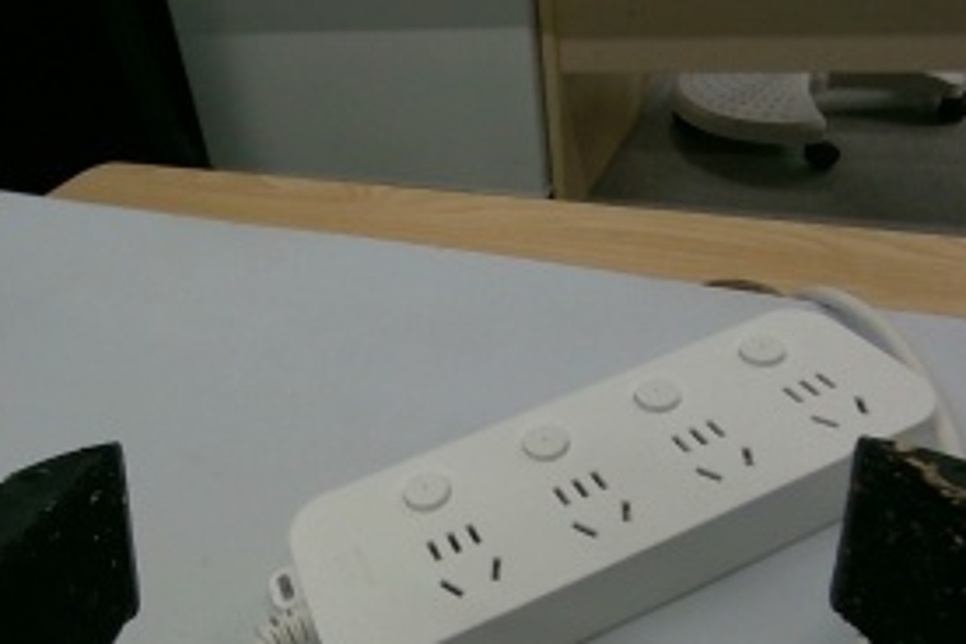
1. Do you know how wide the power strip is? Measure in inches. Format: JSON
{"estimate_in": 2.6}
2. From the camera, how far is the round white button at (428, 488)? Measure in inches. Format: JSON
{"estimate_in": 9.0}
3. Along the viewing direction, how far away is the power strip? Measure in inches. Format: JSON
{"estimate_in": 8.3}
